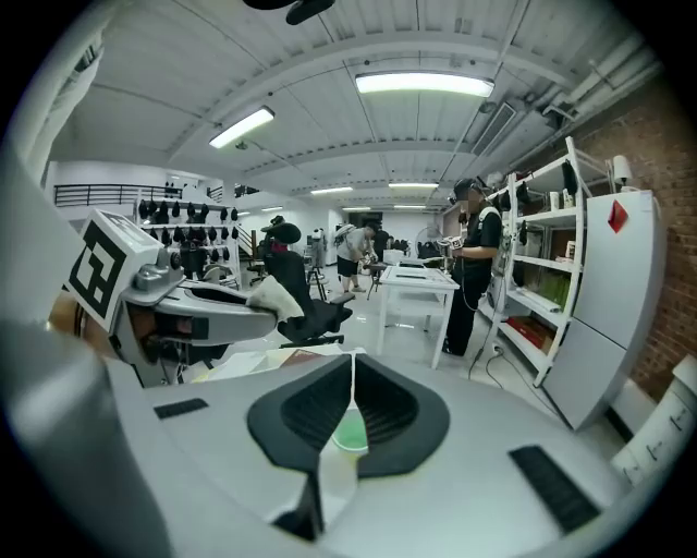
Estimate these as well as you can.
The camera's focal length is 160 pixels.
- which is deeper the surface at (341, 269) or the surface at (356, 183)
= surface at (356, 183)
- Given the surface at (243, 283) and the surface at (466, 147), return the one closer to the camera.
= surface at (466, 147)
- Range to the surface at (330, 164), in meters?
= 3.33
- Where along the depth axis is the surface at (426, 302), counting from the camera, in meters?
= 1.32
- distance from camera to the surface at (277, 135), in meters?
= 2.12
